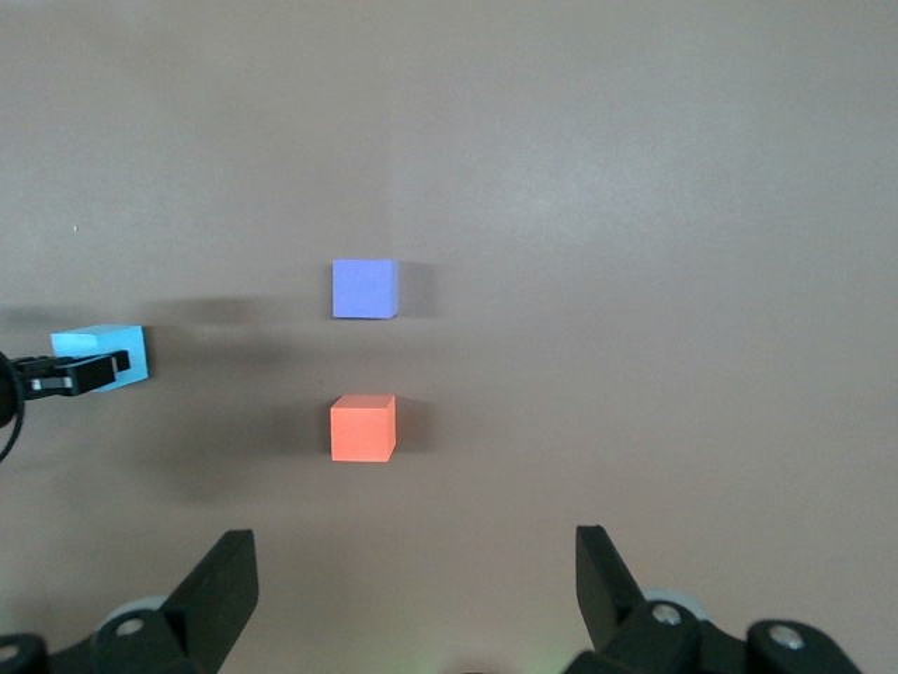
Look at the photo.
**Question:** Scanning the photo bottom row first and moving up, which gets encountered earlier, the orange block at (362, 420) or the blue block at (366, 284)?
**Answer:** the orange block

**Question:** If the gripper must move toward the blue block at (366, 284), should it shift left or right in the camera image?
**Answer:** left

